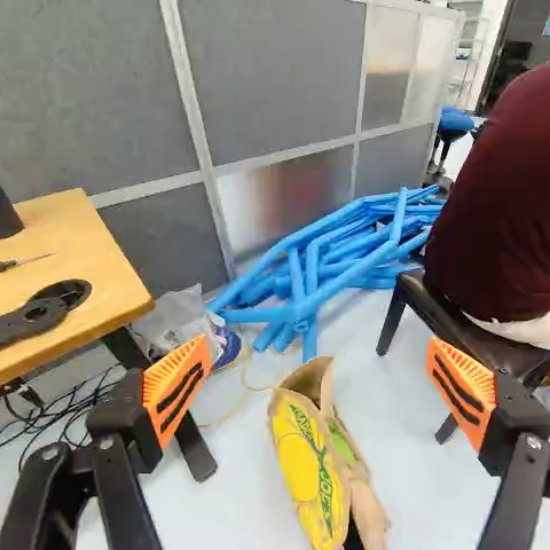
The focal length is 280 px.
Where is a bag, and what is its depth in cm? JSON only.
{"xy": [321, 461], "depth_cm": 69.6}
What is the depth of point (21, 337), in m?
0.361
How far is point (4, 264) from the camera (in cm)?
47.2
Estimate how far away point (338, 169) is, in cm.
151.1
